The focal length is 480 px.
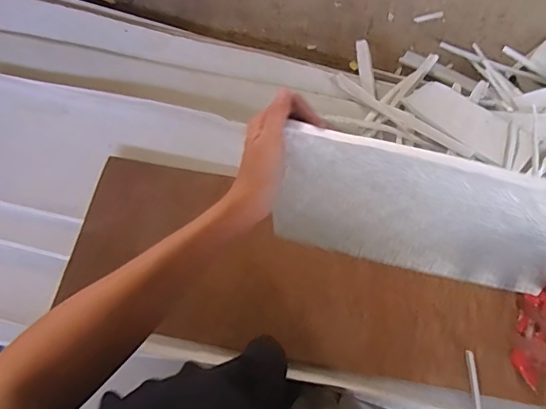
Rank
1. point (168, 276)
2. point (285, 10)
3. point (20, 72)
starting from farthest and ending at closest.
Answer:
point (285, 10)
point (20, 72)
point (168, 276)

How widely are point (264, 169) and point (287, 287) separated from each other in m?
0.269

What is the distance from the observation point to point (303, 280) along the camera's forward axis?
2.058 ft

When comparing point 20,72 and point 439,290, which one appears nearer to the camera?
point 439,290

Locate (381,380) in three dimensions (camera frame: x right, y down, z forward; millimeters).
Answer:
(132, 207, 596)

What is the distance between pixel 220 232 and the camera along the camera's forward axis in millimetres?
397

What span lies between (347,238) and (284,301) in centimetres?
16.8

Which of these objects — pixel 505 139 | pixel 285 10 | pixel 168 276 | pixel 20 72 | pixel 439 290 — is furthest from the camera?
pixel 285 10

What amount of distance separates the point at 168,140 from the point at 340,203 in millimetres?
443

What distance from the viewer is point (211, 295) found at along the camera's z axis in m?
0.618

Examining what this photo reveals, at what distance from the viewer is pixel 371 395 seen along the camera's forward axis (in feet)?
1.961

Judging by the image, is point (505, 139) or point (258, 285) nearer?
point (258, 285)

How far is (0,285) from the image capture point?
662mm

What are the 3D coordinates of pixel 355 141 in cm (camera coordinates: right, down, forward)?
(6.9, -5.2, 39.2)

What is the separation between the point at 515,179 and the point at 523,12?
763 millimetres

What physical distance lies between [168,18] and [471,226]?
768 mm

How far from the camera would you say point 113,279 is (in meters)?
0.367

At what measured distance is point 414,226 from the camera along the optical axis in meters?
0.445

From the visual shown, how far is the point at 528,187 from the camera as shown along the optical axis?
1.181 ft

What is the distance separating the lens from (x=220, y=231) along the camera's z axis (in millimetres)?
397

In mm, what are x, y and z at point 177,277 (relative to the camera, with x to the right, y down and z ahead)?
(-73, 55, 389)

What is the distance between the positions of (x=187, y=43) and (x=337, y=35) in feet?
0.972

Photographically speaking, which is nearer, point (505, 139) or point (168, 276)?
point (168, 276)
